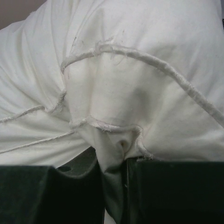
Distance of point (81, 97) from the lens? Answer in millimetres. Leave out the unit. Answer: 102
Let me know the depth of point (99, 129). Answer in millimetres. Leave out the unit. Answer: 96
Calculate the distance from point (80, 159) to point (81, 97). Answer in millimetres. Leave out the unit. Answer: 33
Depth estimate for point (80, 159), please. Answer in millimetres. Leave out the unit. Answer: 92
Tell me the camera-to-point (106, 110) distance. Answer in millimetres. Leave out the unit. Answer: 96
